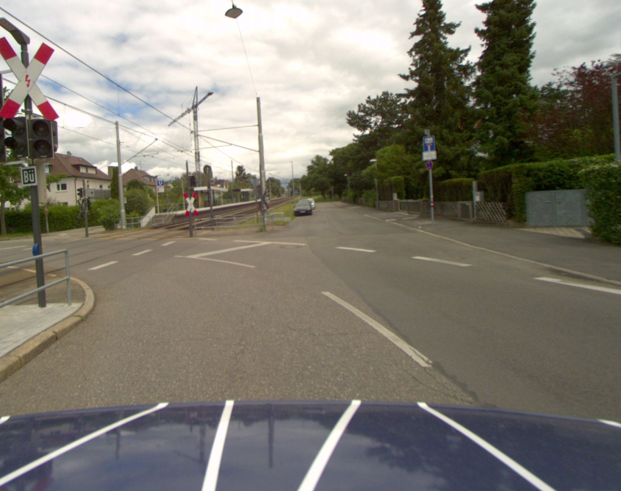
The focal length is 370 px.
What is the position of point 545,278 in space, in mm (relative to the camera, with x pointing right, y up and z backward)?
(4314, -587, -8407)

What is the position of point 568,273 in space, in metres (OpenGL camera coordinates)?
(4.84, -0.49, -8.68)

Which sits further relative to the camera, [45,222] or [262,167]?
[45,222]

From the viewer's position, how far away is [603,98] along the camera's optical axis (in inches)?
676

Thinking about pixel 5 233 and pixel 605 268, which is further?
pixel 5 233

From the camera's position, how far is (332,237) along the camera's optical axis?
1698cm

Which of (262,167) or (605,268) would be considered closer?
(605,268)

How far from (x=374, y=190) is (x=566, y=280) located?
39.8 meters

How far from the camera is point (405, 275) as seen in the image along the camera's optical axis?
28.7ft

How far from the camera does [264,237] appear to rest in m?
18.1

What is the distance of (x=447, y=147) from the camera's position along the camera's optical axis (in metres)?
21.8

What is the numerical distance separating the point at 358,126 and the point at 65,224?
41.9 m

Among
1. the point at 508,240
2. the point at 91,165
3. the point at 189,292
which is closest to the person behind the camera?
the point at 189,292

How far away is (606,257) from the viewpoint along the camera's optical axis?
32.6ft

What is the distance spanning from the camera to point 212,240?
17.5 m

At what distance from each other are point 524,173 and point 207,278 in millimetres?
12012

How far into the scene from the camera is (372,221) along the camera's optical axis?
25.8m

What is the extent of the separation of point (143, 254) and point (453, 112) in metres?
17.6

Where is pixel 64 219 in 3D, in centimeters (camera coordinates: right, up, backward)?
(-2700, 272, -3623)

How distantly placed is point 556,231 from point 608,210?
385 centimetres

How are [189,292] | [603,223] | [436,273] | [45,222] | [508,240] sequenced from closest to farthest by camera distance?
1. [189,292]
2. [436,273]
3. [603,223]
4. [508,240]
5. [45,222]

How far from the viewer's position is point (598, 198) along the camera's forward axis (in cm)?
1100

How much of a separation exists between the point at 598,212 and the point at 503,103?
40.2 ft
